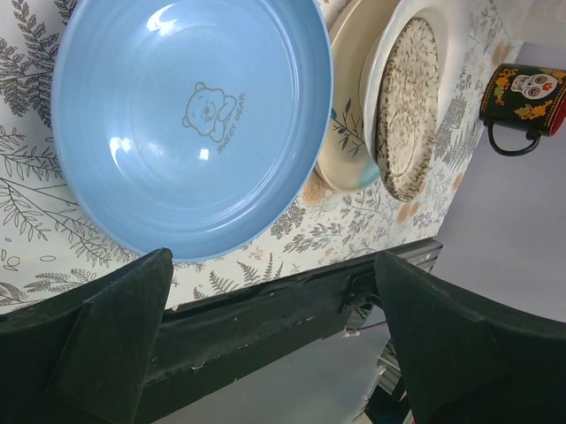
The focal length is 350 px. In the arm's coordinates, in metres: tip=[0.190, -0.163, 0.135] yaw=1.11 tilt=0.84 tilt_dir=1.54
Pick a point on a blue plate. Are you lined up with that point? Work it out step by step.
Blue plate: at (191, 103)
Going straight down, the gripper lands at: (145, 175)
Gap right in the image ≈ 0.039 m
Gap up in the image ≈ 0.037 m
Image right, in the arm's axes = (cos(yaw), sin(yaw)) = (cos(1.11), sin(1.11)) = (0.445, 0.896)
Image up, in the arm's axes = (-sin(yaw), cos(yaw)) = (-0.896, 0.445)
Move = gap right × image right + gap up × image up = 0.039 × (0.445, 0.896) + 0.037 × (-0.896, 0.445) = (-0.016, 0.051) m
Target = tip + move = (0.190, -0.163) + (-0.016, 0.051) = (0.174, -0.112) m
Length of the move = √((-0.016)² + 0.051²) = 0.053 m
Lined up (within 0.02 m)? 0.053 ≥ 0.02, so no
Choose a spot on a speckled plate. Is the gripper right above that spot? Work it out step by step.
Speckled plate: at (408, 105)
Going straight down, the gripper lands at: (145, 175)
Gap right in the image ≈ 0.253 m
Gap up in the image ≈ 0.005 m
Image right, in the arm's axes = (cos(yaw), sin(yaw)) = (cos(1.11), sin(1.11)) = (0.445, 0.896)
Image up, in the arm's axes = (-sin(yaw), cos(yaw)) = (-0.896, 0.445)
Move = gap right × image right + gap up × image up = 0.253 × (0.445, 0.896) + 0.005 × (-0.896, 0.445) = (0.108, 0.229) m
Target = tip + move = (0.190, -0.163) + (0.108, 0.229) = (0.298, 0.066) m
Length of the move = √(0.108² + 0.229²) = 0.253 m
Lined up (within 0.02 m)? 0.253 ≥ 0.02, so no
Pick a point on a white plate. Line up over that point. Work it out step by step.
White plate: at (447, 17)
Going straight down, the gripper lands at: (145, 175)
Gap right in the image ≈ 0.299 m
Gap up in the image ≈ 0.081 m
Image right, in the arm's axes = (cos(yaw), sin(yaw)) = (cos(1.11), sin(1.11)) = (0.445, 0.896)
Image up, in the arm's axes = (-sin(yaw), cos(yaw)) = (-0.896, 0.445)
Move = gap right × image right + gap up × image up = 0.299 × (0.445, 0.896) + 0.081 × (-0.896, 0.445) = (0.060, 0.304) m
Target = tip + move = (0.190, -0.163) + (0.060, 0.304) = (0.250, 0.141) m
Length of the move = √(0.060² + 0.304²) = 0.310 m
Lined up to begin with (within 0.02 m)? 0.310 ≥ 0.02, so no
